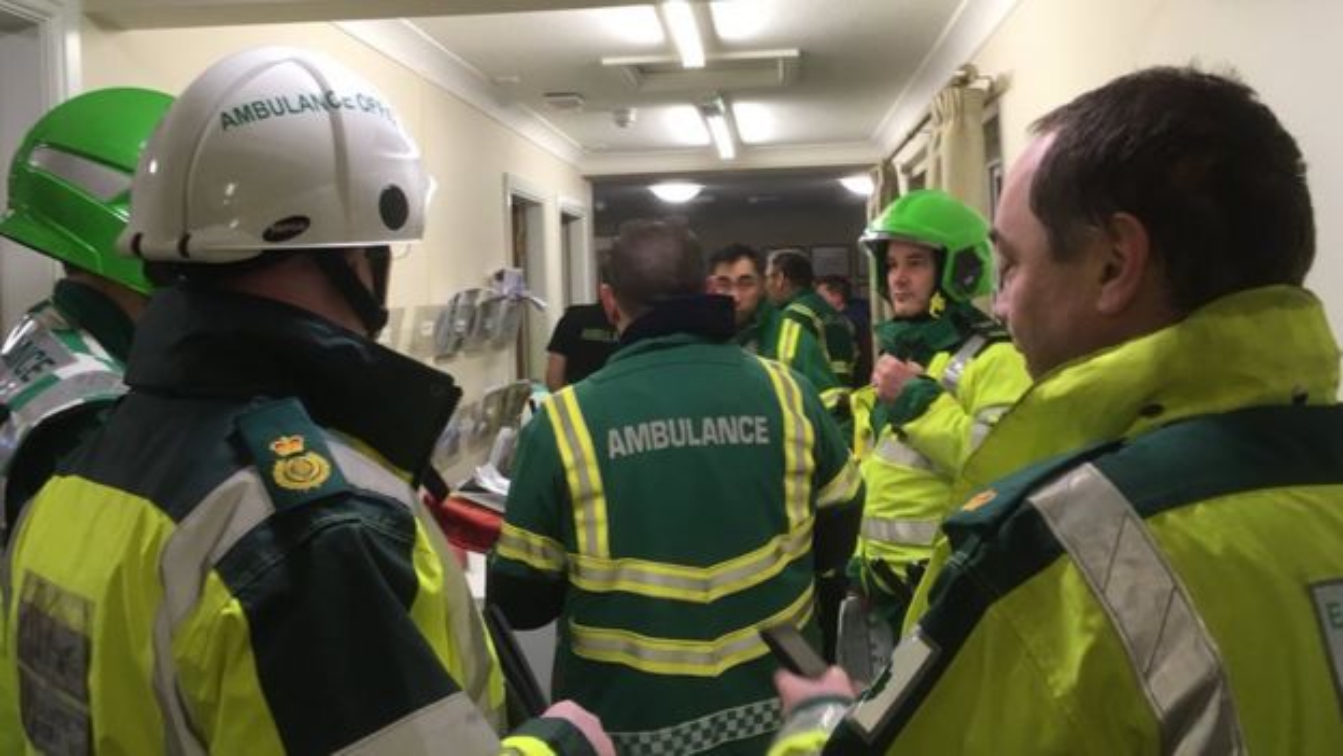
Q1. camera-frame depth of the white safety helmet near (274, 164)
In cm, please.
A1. About 180.6 centimetres

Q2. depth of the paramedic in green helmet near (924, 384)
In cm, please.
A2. About 287.2 centimetres

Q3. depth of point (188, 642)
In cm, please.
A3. About 161.8 centimetres

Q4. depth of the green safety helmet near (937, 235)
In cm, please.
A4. About 309.3 centimetres

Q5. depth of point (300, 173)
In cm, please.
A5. About 181.6 centimetres

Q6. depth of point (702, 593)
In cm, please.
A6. About 239.1 centimetres

